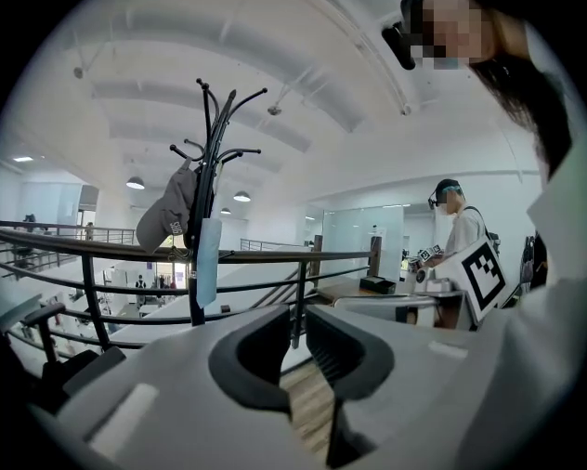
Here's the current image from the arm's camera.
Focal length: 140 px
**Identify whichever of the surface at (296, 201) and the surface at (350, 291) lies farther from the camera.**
The surface at (296, 201), I'd say.

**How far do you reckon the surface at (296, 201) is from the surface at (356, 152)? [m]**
1.96 metres

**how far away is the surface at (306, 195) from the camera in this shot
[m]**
It's about 3.57 metres away.

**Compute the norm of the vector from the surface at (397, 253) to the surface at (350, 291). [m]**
I get 3.25 metres.

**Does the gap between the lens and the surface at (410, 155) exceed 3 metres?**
no

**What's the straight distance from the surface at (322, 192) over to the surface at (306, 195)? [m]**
Straight line: 0.56 metres.

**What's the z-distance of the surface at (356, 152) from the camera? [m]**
I'd estimate 2.46 metres.

